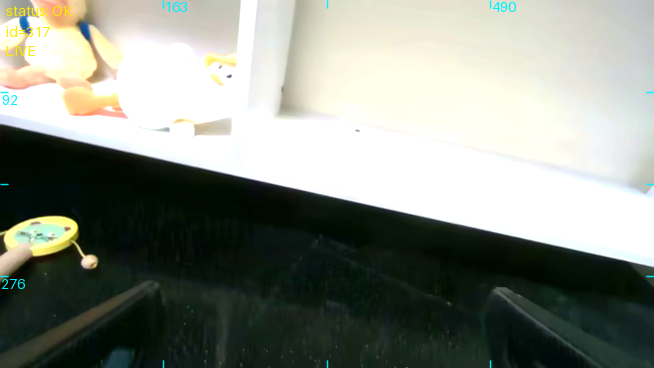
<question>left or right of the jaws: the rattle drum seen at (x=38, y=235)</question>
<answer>left</answer>
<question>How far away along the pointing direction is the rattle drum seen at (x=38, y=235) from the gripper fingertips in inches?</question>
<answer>6.1 in</answer>
